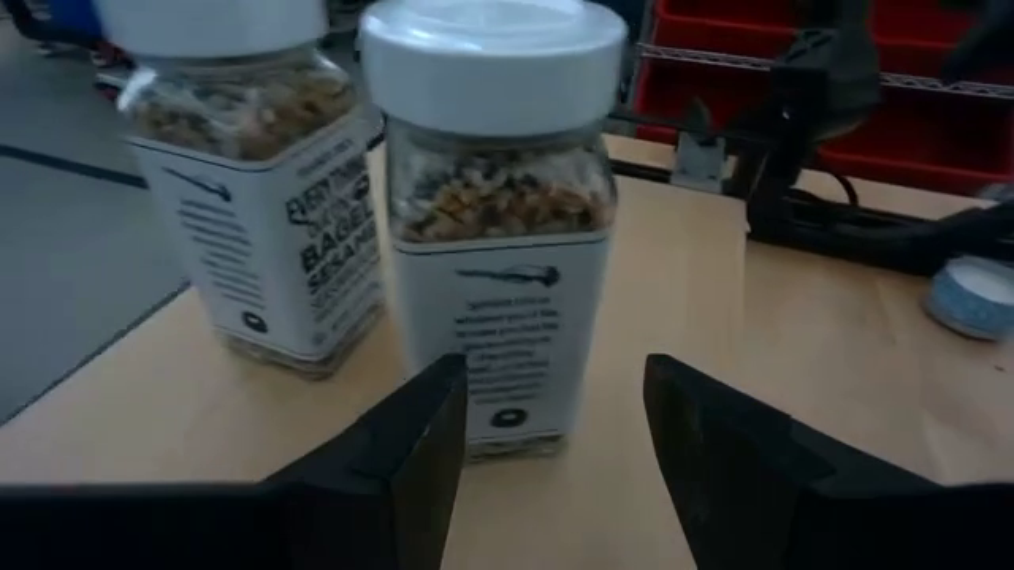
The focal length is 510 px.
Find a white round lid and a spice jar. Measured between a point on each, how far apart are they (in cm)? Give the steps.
White round lid: pixel (487, 68), depth ≈ 7.6 cm
Spice jar: pixel (241, 110), depth ≈ 10.6 cm
Offset across the image ≈ 5.3 cm
Depth offset = 10.6 - 7.6 = 3.0 cm
Total distance = √(offset across the image² + depth offset²) = √(5.3² + 3.0²) = 6.1 cm
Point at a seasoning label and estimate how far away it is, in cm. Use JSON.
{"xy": [270, 220], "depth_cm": 12.1}
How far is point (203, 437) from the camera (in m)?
0.14
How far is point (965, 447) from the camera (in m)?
0.32
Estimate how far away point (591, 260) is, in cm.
9.8
